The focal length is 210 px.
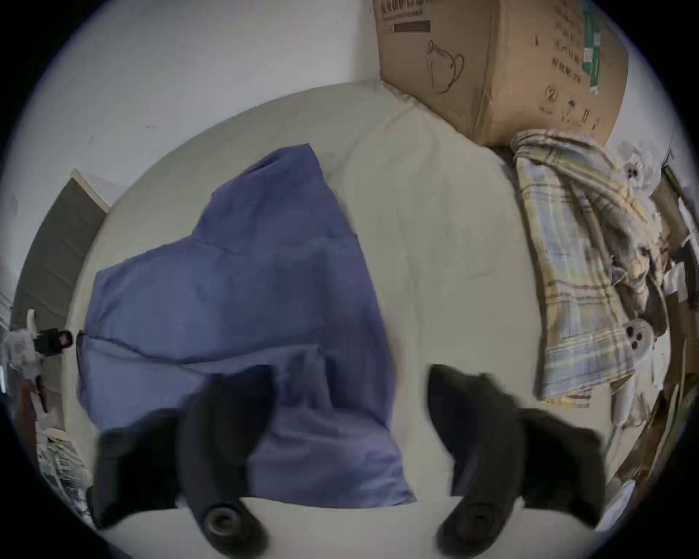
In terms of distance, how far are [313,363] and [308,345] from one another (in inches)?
0.61

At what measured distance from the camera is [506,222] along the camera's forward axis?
181mm

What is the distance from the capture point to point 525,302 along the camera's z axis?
5.65 inches

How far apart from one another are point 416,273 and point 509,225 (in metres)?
0.133

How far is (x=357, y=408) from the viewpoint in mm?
147

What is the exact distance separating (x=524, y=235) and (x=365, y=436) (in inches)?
9.96

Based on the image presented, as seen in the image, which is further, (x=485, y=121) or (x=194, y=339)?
(x=485, y=121)

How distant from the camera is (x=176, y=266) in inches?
8.21

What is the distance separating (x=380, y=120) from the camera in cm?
30.5

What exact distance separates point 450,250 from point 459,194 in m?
0.084

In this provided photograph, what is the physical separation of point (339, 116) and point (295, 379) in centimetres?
45.4

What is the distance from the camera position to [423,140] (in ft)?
0.856

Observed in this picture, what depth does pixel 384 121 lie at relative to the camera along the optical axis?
30.3 cm

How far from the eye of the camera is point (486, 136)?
0.799 ft

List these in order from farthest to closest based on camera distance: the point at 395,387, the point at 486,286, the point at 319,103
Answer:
the point at 319,103, the point at 486,286, the point at 395,387

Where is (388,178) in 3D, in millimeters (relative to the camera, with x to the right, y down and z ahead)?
(46, -121, 225)

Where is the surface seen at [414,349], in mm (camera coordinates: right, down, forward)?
(48, 52, 143)

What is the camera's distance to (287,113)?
1.301 feet

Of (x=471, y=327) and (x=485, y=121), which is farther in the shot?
(x=485, y=121)

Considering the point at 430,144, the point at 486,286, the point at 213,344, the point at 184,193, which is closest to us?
the point at 486,286

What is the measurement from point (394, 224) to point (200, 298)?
0.753 feet

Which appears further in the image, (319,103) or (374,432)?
(319,103)

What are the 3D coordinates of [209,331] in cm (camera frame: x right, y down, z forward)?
(-15.2, 5.6, 18.7)
